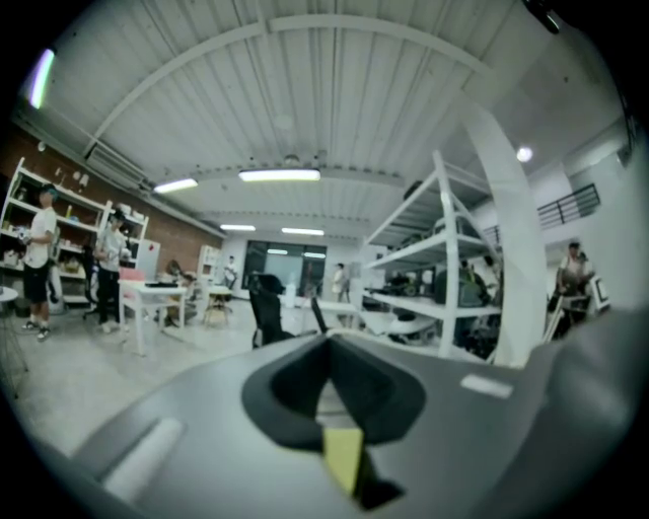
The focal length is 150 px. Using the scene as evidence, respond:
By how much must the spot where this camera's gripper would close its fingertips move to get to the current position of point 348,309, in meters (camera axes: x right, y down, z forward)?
(0.320, 0.684, 2.053)

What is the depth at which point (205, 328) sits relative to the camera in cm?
221.6

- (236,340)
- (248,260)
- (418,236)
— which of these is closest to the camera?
(418,236)

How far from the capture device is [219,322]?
2684mm

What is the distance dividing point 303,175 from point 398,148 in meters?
1.327

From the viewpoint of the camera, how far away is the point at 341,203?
10.967 feet

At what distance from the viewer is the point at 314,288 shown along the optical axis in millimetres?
4878

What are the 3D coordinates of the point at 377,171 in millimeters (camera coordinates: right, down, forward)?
(828, -1414, 2171)

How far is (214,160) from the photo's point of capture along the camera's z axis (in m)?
1.958

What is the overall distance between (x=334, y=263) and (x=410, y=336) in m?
3.922

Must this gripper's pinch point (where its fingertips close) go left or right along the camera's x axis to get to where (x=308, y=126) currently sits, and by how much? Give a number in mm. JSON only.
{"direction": "left", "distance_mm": 214}

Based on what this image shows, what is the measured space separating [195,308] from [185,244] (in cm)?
272.0

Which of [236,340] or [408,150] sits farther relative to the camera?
[236,340]

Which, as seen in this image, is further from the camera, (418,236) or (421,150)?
(421,150)

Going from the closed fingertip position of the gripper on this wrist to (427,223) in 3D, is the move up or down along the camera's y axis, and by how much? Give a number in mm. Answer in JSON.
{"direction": "up", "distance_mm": 459}

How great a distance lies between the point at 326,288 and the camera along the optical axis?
4.878 m

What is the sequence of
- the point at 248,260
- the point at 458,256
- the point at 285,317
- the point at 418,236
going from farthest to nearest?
the point at 248,260 > the point at 285,317 > the point at 418,236 > the point at 458,256

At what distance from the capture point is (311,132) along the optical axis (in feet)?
5.109

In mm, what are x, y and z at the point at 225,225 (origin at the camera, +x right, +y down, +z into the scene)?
(-3132, -1072, 4190)

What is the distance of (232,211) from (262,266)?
1.952 m

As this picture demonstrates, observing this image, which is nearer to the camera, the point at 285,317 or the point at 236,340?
the point at 236,340

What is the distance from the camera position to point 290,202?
3489 millimetres

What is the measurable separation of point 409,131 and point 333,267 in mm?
4126

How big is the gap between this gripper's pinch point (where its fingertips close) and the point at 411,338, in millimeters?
1409

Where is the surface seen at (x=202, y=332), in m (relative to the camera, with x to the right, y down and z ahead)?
(-2.109, 1.253, 2.023)

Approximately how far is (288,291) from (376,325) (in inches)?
151.87

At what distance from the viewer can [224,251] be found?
15.460ft
